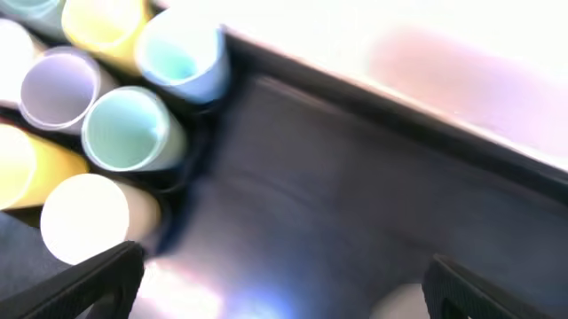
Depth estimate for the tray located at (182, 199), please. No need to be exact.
Approx. 33 centimetres

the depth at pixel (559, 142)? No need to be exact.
Approx. 30 centimetres

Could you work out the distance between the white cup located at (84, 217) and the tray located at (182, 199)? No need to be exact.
Approx. 10 centimetres

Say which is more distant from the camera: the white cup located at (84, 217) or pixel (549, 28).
Pixel (549, 28)

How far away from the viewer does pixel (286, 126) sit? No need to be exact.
Approx. 34 centimetres

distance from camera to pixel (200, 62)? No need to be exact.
Approx. 29 centimetres

